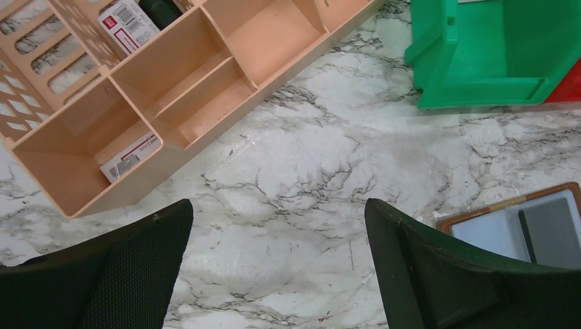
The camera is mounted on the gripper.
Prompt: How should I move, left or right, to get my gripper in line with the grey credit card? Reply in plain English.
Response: In the photo, the grey credit card is found to the right of the gripper.

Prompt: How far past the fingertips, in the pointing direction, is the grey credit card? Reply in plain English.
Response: Counting only the direction the gripper points, the grey credit card is ahead of the jaw tips by 67 mm.

